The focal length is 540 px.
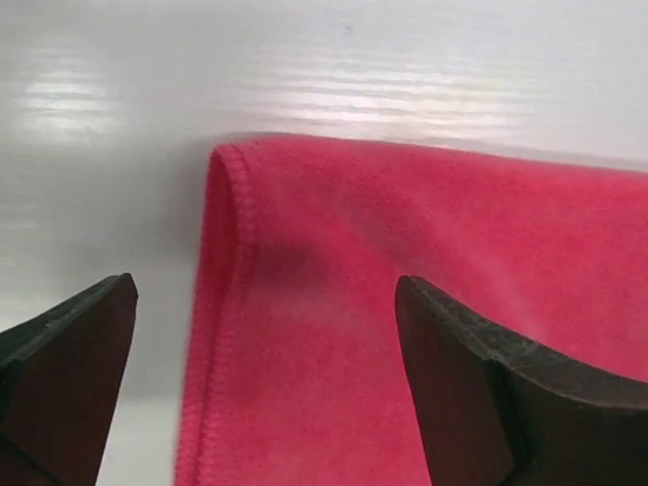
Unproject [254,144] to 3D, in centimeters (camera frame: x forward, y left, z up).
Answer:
(17.1, 2.2, 3.1)

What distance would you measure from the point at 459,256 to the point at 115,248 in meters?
0.121

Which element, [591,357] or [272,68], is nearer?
[272,68]

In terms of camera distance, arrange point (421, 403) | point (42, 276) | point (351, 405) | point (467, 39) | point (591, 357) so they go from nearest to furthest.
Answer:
point (421, 403)
point (42, 276)
point (467, 39)
point (351, 405)
point (591, 357)

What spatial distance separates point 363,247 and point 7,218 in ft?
0.376

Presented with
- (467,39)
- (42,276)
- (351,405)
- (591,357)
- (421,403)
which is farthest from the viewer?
(591,357)

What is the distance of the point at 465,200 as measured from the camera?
198 mm

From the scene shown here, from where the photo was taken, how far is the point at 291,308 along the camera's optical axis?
0.623 feet

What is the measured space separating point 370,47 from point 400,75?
1.4 cm

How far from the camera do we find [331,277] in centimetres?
19.1

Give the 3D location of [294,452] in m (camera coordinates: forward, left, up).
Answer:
(0.206, 0.011, -0.079)

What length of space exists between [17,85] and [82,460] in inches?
4.18

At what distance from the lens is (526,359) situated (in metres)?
0.089

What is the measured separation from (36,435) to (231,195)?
3.80 inches

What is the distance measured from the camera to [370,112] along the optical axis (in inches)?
7.22

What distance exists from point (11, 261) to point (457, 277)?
0.501 ft

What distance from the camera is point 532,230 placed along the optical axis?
0.211 meters

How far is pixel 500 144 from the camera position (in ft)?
0.662

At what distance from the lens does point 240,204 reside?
0.558 ft

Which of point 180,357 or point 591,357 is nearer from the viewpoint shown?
point 180,357

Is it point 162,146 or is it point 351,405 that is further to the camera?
point 351,405

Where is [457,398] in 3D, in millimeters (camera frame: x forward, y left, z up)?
(101, -24, -28)

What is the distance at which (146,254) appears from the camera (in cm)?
17.4
